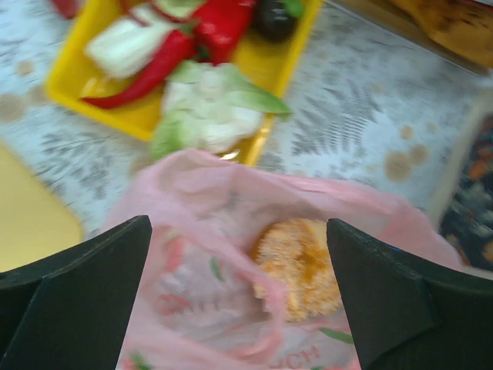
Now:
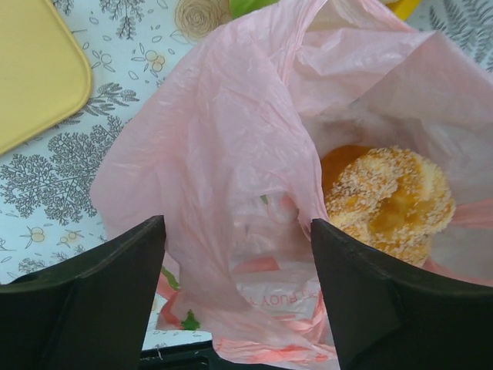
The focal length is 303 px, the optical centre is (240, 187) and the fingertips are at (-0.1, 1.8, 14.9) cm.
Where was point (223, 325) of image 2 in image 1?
out of view
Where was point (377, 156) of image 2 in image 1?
[277, 228]
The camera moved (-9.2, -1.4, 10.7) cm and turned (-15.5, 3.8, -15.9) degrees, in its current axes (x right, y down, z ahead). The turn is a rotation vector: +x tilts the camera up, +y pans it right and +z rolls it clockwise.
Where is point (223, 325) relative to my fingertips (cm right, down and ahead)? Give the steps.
Same point in image 1: out of view, so can't triangulate
Depth: about 17.6 cm
Right of the camera = (x - centre x) * depth / focal length = (223 - 240) * 17.6 / 303 = -1.0 cm
Down from the camera = (y - centre y) * depth / focal length = (325 - 187) * 17.6 / 303 = 8.0 cm
From the fingertips = (right, down, depth) - fingertips = (-1.0, 8.0, 17.6) - (-0.1, 1.8, 14.9) = (-0.9, 6.2, 2.7) cm
Between the fingers? no
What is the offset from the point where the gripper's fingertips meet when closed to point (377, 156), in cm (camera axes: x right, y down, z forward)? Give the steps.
Same point in image 1: (277, 228)
Lens distortion: small
Corrected for the turn = (277, 228) rotated by (15.5, -3.8, 15.9) degrees = (256, 152)
Shift in x = 256 - 377 = -121 px
Pixels from centre = 256 - 240 = 16 px
Depth = (focal length * move right - pixels from centre * move ahead) / shift = (303 * (-9.2) - 16 * 10.7) / (-121) = (-2787.6 - 171.2) / (-121) = -2958.8 / (-121) = 24.5 cm
Right of the camera: about 11.2 cm
Down from the camera: about -2.6 cm
From the fingertips = (right, down, depth) - fingertips = (11.2, -2.6, 24.5) - (-0.1, 1.8, 14.9) = (11.3, -4.4, 9.6) cm
Between the fingers? no
